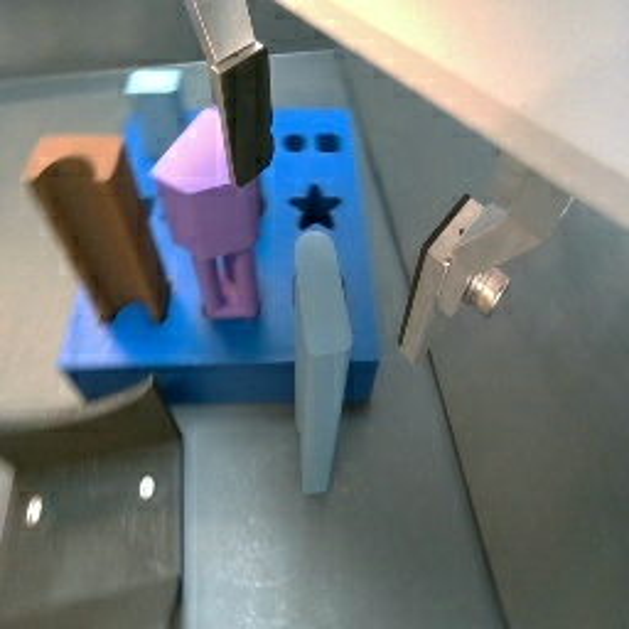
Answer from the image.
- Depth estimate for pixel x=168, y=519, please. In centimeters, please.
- Roughly 26 centimeters.
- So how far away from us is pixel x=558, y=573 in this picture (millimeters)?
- That's 226 millimeters.
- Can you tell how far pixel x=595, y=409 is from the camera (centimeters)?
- Looks like 23 centimeters.
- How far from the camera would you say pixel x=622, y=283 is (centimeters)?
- 23 centimeters.
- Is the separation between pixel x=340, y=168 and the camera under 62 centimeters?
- Yes
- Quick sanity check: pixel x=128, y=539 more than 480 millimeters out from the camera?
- No
